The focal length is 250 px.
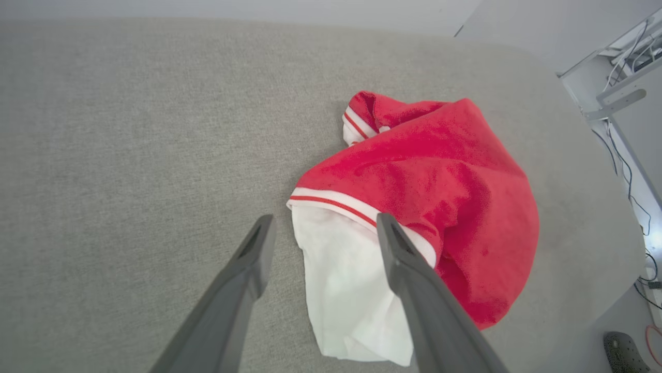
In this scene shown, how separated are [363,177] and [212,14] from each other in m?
0.371

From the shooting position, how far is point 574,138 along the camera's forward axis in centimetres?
46.1

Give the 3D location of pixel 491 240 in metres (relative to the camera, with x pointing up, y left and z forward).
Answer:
(-0.045, -0.118, 0.184)

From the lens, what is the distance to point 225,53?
277mm

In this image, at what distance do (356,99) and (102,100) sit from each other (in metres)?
0.232

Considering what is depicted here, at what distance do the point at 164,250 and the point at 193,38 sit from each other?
8.92 inches

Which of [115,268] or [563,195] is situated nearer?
[115,268]

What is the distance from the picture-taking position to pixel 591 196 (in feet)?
1.321

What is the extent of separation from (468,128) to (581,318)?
31.1cm

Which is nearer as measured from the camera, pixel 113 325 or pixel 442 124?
pixel 113 325

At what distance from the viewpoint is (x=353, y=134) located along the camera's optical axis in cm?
25.9

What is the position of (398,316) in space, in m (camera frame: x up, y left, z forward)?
(-0.087, -0.043, 0.159)

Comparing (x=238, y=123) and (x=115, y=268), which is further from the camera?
(x=238, y=123)

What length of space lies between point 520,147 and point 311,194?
1.140 feet

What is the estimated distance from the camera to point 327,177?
0.216m

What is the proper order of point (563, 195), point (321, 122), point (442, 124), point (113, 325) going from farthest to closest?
point (563, 195) > point (321, 122) > point (442, 124) > point (113, 325)

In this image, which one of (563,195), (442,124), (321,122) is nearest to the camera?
(442,124)

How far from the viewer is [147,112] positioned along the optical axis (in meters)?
0.223

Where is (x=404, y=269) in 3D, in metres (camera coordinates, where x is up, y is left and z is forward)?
(-0.027, -0.022, 0.077)

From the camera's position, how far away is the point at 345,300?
0.177 m

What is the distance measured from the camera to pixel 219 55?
0.273 meters

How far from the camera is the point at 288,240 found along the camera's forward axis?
0.215m
